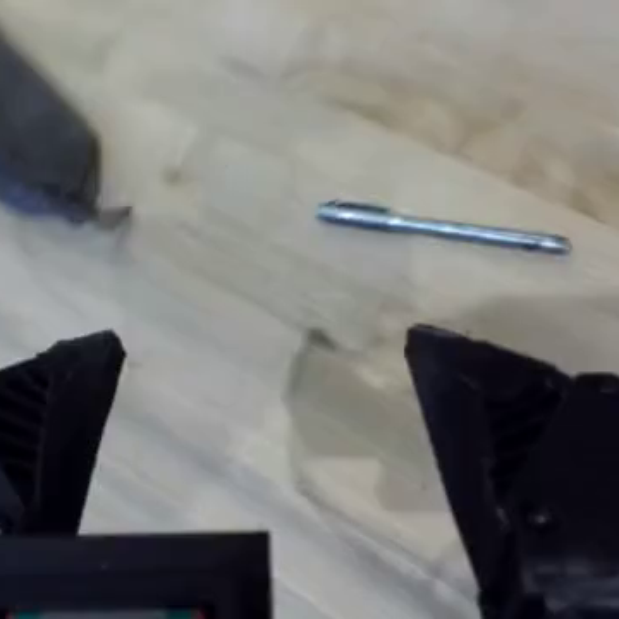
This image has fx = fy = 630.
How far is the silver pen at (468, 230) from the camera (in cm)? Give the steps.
True size ≈ 14.2 cm
Endpoints: (318, 209), (570, 245)
Apparent size = √((570 − 318)² + (245 − 209)²) = 255 px
Distance from the camera = focal length × true size / apparent size = 630 × 14.2 / 255 = 35.1 cm
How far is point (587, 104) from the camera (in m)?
0.352
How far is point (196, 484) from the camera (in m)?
0.412
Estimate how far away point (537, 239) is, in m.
0.350
